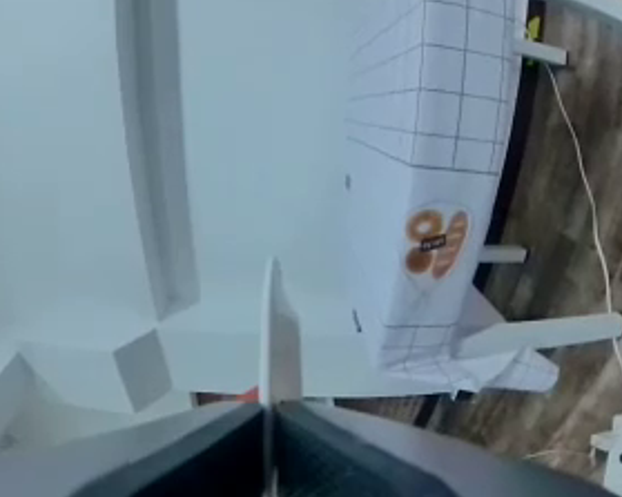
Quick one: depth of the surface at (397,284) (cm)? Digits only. 56.9
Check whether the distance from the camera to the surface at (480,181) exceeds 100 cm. No.
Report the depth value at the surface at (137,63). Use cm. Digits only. 84.8
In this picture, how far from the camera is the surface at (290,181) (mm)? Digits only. 1075
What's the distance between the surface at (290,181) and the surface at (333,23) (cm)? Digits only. 50.3
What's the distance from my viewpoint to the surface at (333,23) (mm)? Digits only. 863
